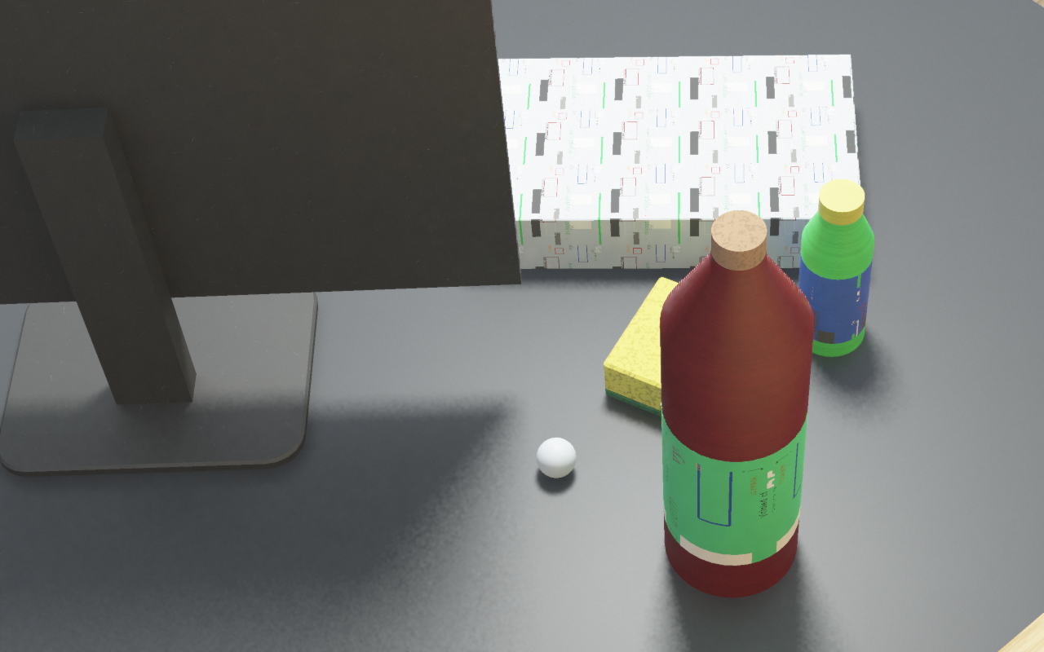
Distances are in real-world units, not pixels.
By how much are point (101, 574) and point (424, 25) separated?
44.6 cm

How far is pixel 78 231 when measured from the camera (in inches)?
48.79

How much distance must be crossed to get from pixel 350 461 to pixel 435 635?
154mm

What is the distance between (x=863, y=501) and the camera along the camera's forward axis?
4.272ft

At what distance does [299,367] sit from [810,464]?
0.369 metres

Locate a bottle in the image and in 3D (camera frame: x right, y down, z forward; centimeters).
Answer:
[734,413], at (12.1, 5.0, 110.5)

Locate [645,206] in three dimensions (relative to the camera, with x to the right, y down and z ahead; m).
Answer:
(0.090, -0.087, 1.408)

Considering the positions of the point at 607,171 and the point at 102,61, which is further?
the point at 607,171

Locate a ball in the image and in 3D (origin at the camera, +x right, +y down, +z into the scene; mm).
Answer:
[556, 457], at (23, 89, 1311)

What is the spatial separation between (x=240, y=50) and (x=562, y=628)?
0.422 m

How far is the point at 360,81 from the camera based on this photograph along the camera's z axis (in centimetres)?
117.1

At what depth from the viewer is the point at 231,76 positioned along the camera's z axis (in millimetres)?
1168

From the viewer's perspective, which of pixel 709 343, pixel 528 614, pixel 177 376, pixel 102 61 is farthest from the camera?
pixel 177 376

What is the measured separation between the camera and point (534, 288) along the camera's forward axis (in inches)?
56.66

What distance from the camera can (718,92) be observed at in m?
1.475

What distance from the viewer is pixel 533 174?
143.6cm

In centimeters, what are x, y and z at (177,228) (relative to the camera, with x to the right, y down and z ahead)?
(-22.7, -6.4, 127.7)

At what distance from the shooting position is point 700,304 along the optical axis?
3.527ft

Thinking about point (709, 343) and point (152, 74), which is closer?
point (709, 343)
